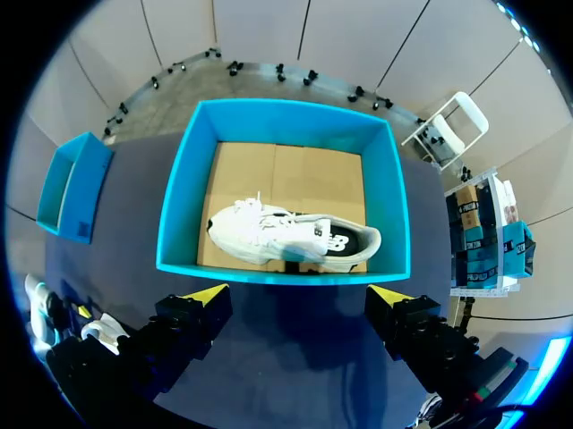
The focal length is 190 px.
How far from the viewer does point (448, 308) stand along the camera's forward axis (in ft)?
1.28

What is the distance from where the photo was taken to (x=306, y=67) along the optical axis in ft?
4.68

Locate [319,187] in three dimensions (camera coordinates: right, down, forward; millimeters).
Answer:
(44, -72, 408)

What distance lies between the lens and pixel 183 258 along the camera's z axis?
0.27m

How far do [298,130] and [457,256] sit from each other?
1401 mm

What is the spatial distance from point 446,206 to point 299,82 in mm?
1767

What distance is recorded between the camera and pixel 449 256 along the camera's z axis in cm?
43.0

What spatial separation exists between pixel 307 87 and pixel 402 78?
945 millimetres

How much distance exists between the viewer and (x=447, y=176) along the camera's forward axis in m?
1.57

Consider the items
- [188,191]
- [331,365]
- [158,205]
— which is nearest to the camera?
[188,191]

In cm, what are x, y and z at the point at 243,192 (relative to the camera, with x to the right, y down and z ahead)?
(-11.7, -5.7, 38.0)

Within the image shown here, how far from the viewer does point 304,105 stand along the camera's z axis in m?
0.29

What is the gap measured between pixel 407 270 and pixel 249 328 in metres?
0.31

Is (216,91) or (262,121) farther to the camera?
(216,91)

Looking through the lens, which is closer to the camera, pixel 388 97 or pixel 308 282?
pixel 308 282

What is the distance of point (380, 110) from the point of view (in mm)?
1594

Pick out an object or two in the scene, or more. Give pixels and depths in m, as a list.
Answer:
- white shoe (286, 237): 0.271 m

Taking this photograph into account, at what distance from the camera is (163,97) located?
129.1cm
